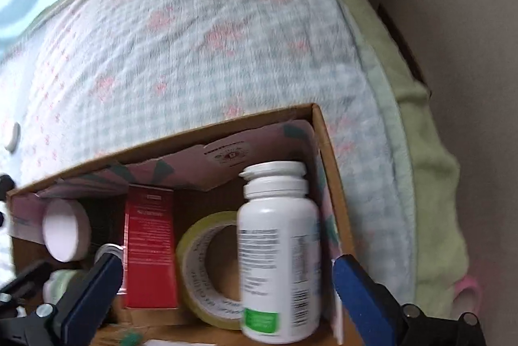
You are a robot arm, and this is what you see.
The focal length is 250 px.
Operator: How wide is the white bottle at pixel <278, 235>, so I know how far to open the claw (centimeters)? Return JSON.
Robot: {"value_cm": 4.7}
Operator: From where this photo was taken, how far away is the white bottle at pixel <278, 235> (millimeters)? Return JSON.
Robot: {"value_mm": 129}
